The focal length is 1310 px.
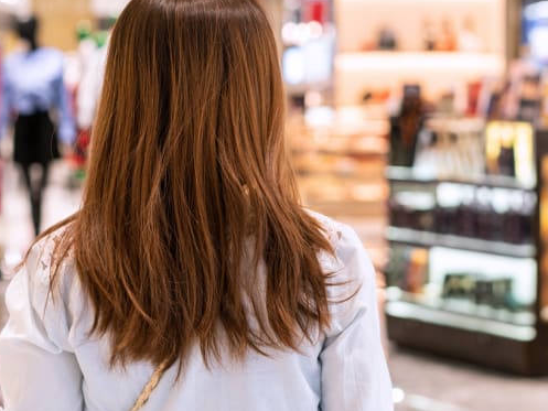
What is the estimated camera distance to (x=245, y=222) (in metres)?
1.42

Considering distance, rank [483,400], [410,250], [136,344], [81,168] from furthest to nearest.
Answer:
1. [81,168]
2. [410,250]
3. [483,400]
4. [136,344]

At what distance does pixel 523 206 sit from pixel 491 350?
0.76 metres

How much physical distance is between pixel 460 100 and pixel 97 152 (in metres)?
6.63

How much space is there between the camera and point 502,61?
1148 cm

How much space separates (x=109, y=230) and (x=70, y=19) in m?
10.1

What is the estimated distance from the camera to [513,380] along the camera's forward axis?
630 centimetres

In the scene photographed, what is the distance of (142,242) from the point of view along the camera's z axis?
141 centimetres

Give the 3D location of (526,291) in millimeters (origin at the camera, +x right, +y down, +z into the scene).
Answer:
(1226, 418, 6313)

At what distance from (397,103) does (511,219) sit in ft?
4.04

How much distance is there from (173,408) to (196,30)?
414 mm

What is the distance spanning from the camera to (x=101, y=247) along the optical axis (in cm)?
143

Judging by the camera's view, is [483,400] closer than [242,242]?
No

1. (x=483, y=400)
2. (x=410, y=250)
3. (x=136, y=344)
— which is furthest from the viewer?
(x=410, y=250)

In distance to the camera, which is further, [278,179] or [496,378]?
[496,378]

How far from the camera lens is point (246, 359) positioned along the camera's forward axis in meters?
1.45

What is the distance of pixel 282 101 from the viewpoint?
148cm

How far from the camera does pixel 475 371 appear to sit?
21.4ft

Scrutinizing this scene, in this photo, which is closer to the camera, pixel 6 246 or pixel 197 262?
pixel 197 262

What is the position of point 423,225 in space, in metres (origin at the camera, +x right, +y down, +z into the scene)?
(0.80, 0.11, 6.95)

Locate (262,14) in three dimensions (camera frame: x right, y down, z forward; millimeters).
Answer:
(-12, -213, 1464)

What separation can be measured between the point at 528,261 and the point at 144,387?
5.01m

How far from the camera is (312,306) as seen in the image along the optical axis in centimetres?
144
